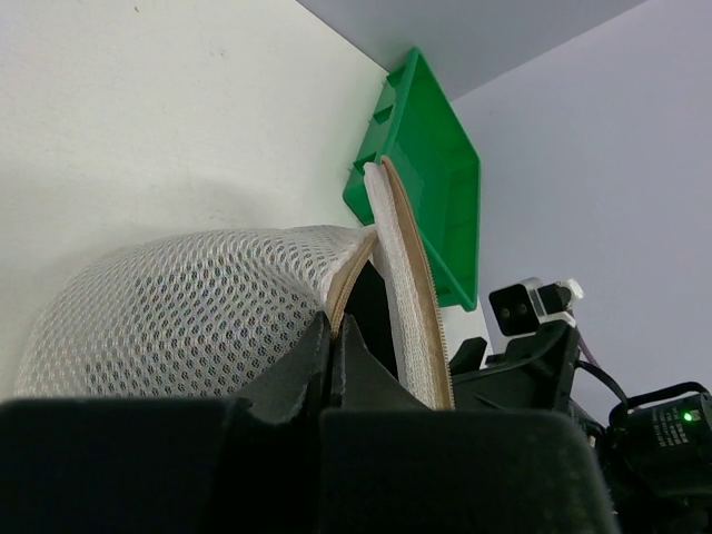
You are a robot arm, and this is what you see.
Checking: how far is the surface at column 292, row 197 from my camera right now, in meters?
0.429 meters from the camera.

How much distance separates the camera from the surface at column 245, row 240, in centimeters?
It's 17.3 centimeters away.

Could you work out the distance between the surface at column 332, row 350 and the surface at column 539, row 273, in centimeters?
About 74.8 centimeters.

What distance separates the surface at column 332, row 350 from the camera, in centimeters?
11.2 centimeters or so.

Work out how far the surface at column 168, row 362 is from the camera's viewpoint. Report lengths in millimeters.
That's 157 millimeters.

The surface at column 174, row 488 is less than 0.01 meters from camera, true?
no

